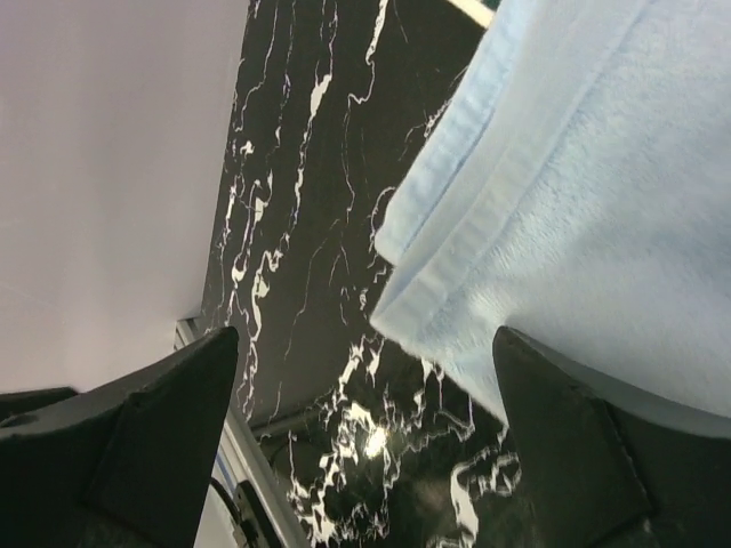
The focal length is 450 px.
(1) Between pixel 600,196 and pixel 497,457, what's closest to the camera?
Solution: Pixel 600,196.
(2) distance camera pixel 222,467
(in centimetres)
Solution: Roughly 45.4 centimetres.
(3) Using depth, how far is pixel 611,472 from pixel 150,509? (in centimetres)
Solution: Roughly 8.9 centimetres.
